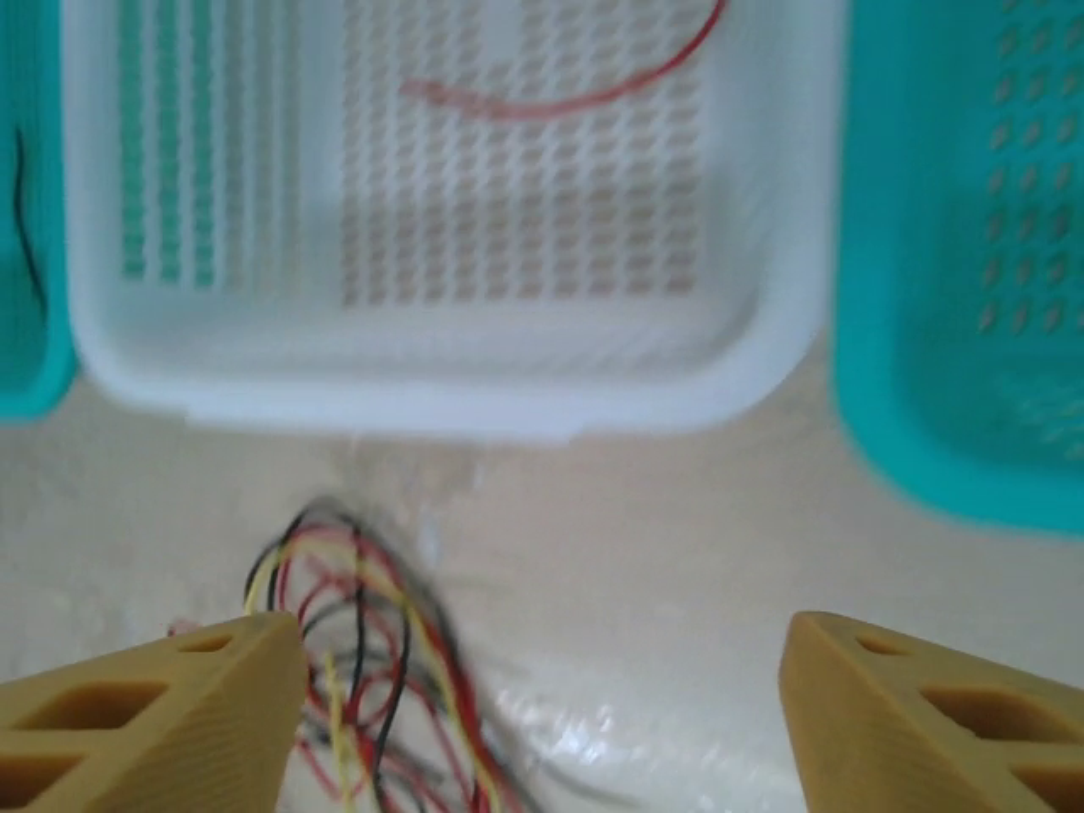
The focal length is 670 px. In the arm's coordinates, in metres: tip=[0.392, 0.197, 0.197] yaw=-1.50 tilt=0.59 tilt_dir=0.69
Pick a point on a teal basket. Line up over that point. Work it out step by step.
Teal basket: at (36, 390)
Where the gripper would land: (714, 488)
Gap right in the picture ≈ -0.246 m
Gap up in the picture ≈ 0.040 m
Picture right, in the arm's axes = (cos(yaw), sin(yaw)) = (cos(-1.50), sin(-1.50)) = (0.071, -0.997)
Picture up, in the arm's axes = (-sin(yaw), cos(yaw)) = (0.997, 0.071)
Move = gap right · picture right + gap up · picture up = -0.246 · (0.071, -0.997) + 0.040 · (0.997, 0.071) = (0.022, 0.248) m
New position = tip + move = (0.392, 0.197) + (0.022, 0.248) = (0.414, 0.445) m
Distance to move = √(0.022² + 0.248²) = 0.249 m
Lined up before the move (within 0.02 m)? 0.249 ≥ 0.02, so no
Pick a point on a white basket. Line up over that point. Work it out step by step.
White basket: at (310, 246)
Where the gripper would land: (714, 488)
Gap right in the picture ≈ -0.190 m
Gap up in the picture ≈ 0.112 m
Picture right, in the arm's axes = (cos(yaw), sin(yaw)) = (cos(-1.50), sin(-1.50)) = (0.071, -0.997)
Picture up, in the arm's axes = (-sin(yaw), cos(yaw)) = (0.997, 0.071)
Move = gap right · picture right + gap up · picture up = -0.190 · (0.071, -0.997) + 0.112 · (0.997, 0.071) = (0.098, 0.197) m
New position = tip + move = (0.392, 0.197) + (0.098, 0.197) = (0.490, 0.394) m
Distance to move = √(0.098² + 0.197²) = 0.220 m
Lined up before the move (within 0.02 m)? 0.220 ≥ 0.02, so no
